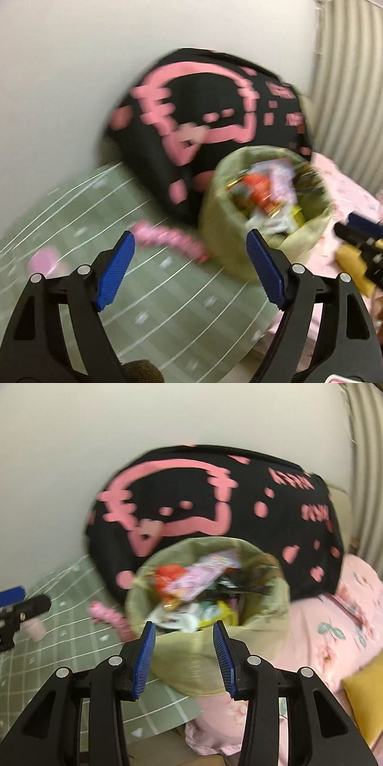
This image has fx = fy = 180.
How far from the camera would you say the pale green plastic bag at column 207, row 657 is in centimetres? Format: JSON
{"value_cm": 18.0}
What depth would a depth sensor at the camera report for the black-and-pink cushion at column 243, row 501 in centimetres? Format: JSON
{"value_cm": 41.8}
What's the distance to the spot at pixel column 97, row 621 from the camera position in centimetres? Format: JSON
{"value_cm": 35.2}
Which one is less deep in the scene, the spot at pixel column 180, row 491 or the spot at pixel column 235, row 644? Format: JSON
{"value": "spot at pixel column 235, row 644"}
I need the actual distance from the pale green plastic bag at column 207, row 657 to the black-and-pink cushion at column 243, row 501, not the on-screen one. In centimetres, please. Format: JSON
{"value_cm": 37.8}
